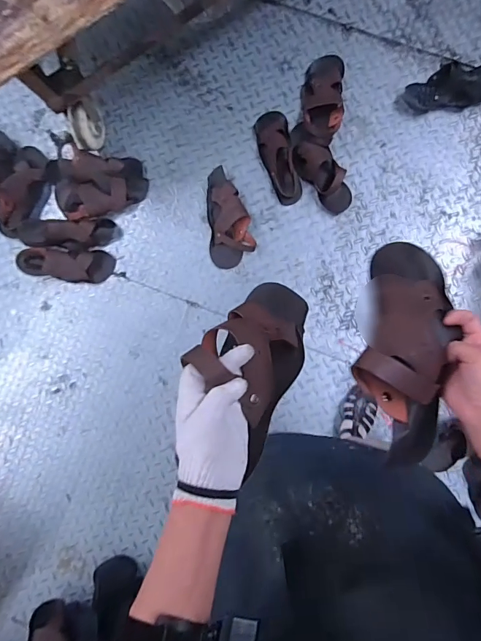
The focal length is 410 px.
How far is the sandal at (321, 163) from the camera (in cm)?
114.2
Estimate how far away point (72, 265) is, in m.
1.153
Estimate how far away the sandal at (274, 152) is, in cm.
116.4
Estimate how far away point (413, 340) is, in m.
0.417
